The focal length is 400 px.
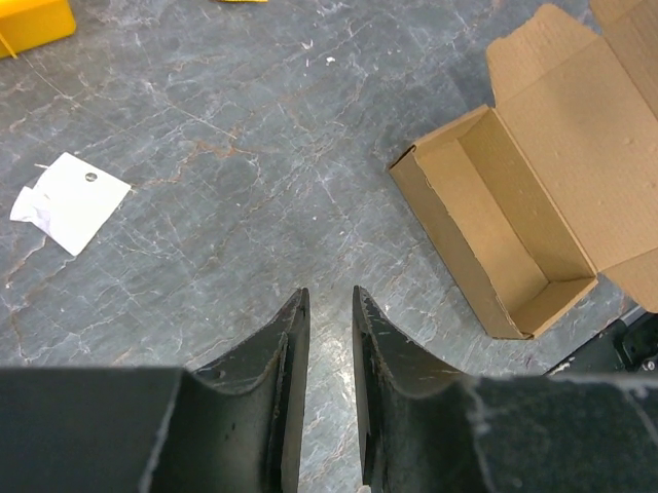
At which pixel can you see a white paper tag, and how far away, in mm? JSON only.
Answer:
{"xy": [72, 200], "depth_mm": 281}

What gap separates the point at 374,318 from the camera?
4.35 inches

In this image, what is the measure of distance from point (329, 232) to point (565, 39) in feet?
0.81

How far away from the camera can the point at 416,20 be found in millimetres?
415

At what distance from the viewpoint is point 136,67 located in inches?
12.62

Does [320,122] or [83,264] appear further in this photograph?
[320,122]

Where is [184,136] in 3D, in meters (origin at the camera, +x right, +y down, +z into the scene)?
(-0.120, -0.089, 0.320)

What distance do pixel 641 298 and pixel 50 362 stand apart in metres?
0.45

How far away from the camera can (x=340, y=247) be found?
34.0 cm

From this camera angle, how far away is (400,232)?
0.36 meters

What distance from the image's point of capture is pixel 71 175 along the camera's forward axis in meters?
0.29

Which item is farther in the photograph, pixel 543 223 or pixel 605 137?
pixel 543 223

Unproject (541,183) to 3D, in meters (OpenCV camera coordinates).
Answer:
(0.181, -0.057, 0.353)

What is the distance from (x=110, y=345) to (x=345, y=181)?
22.1cm

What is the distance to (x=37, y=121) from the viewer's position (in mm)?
291

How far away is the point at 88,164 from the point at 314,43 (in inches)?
8.72

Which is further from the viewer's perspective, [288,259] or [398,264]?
[398,264]

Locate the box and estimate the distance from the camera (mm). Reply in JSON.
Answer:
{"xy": [514, 236], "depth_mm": 392}

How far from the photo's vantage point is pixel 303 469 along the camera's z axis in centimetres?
29.5
